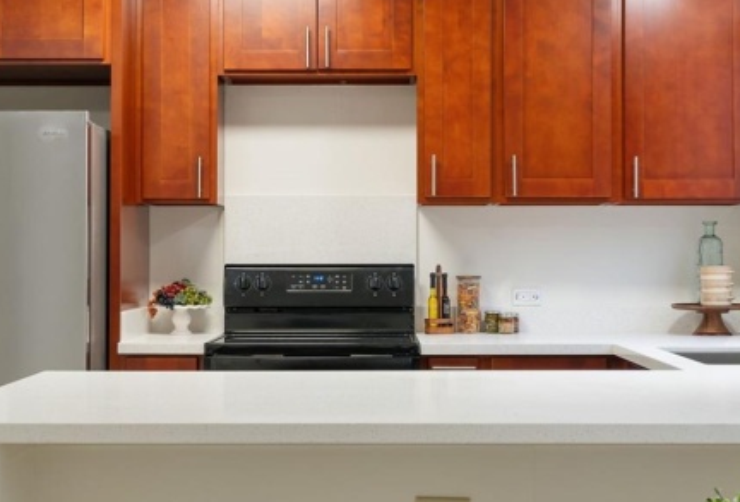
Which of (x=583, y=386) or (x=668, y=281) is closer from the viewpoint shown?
(x=583, y=386)

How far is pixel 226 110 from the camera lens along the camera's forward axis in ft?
17.1

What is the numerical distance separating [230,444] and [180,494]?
8.8 inches

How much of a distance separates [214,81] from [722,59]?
75.8 inches

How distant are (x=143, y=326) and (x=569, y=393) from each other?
2638mm

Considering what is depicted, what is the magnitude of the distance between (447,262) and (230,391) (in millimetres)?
2582

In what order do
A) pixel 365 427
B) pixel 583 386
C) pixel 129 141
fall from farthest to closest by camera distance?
pixel 129 141 → pixel 583 386 → pixel 365 427

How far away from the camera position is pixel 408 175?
5245 mm

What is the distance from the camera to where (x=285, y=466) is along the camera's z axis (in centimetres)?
260

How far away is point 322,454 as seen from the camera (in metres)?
2.60

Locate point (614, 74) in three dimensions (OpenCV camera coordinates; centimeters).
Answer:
(93, -67, 489)

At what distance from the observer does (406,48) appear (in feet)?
16.0

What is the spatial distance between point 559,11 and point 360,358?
60.2 inches

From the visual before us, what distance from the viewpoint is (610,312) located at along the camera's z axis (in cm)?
527

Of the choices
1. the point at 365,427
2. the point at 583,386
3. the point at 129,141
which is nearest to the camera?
the point at 365,427

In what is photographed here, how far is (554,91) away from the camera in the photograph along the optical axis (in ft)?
16.0

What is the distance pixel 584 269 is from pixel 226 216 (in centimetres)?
148

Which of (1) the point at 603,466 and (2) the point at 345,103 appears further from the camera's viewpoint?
(2) the point at 345,103

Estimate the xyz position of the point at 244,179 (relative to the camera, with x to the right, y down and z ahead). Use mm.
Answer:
(-513, -292, 5234)

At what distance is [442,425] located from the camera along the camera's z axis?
7.59 ft

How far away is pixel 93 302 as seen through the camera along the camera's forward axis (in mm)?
4462

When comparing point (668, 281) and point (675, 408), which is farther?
point (668, 281)

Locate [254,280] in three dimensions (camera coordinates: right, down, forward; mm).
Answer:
(-452, 114, 5017)
